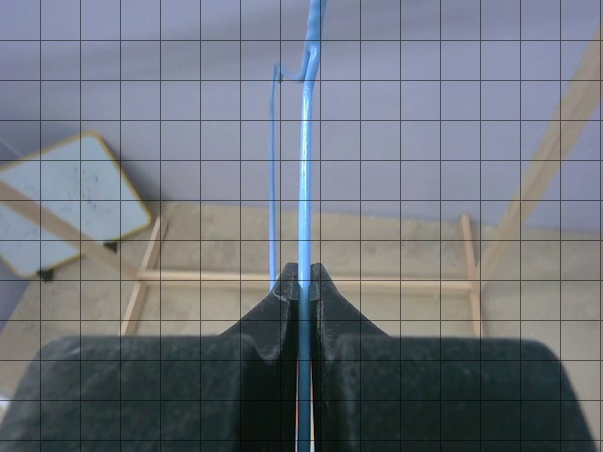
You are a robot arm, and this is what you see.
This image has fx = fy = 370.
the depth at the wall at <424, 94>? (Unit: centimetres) approximately 46.0cm
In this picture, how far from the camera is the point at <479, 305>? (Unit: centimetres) approximately 56.1cm
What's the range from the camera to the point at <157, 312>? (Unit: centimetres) approximately 68.6cm
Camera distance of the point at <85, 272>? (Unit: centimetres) approximately 76.6cm
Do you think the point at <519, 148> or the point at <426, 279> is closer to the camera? the point at <519, 148>
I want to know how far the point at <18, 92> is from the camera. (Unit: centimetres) approximately 62.5cm
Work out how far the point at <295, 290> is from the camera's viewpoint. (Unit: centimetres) approximately 11.1cm
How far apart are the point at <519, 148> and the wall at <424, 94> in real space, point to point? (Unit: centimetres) approximately 15.7cm
